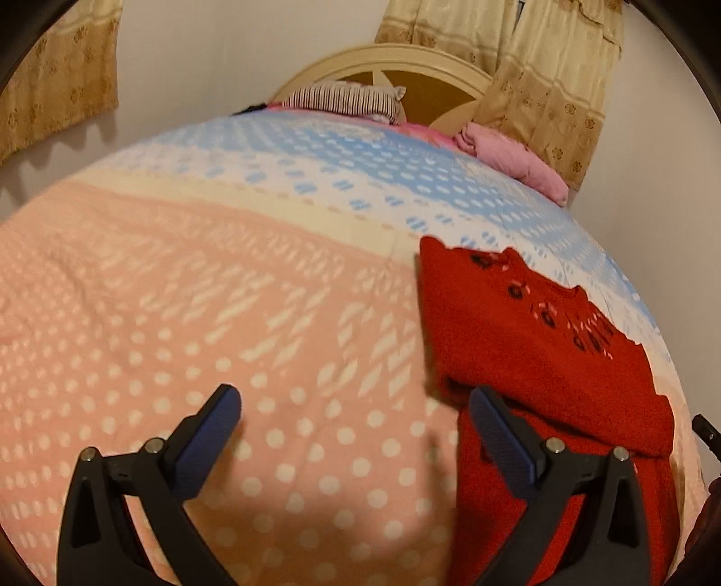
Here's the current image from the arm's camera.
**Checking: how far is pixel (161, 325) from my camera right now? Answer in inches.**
It's roughly 5.7 in from the lens.

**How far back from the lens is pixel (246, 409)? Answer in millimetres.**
125 mm or so.

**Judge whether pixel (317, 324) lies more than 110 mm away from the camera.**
Yes.

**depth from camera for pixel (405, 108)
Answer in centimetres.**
The depth is 122.6 cm.

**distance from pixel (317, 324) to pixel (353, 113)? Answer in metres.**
I get 1.298 m.

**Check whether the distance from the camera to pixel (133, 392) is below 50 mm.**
No.

